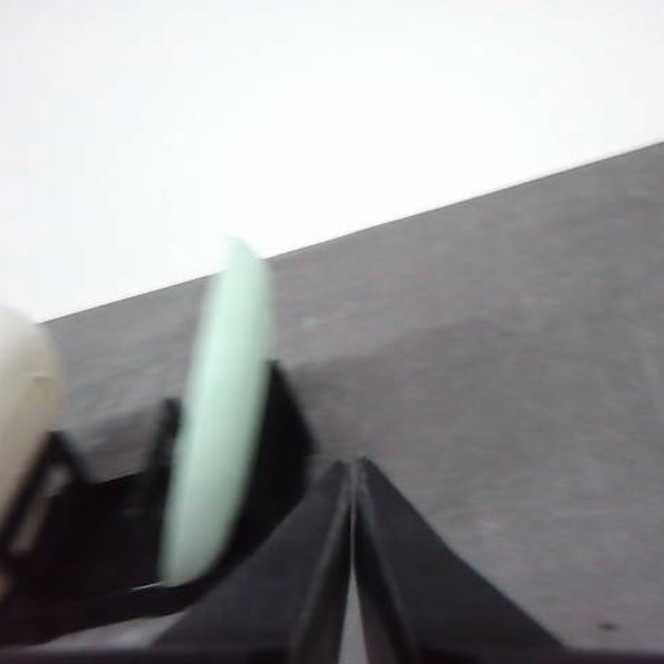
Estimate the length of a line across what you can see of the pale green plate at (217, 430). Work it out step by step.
Actual size ≈ 16.7 cm
Opposite edges: (191, 580), (253, 252)
Apparent size = √((253 − 191)² + (580 − 252)²) = 334 px
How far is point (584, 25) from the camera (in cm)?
62.1
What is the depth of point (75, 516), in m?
0.45
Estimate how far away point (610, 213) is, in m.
0.60
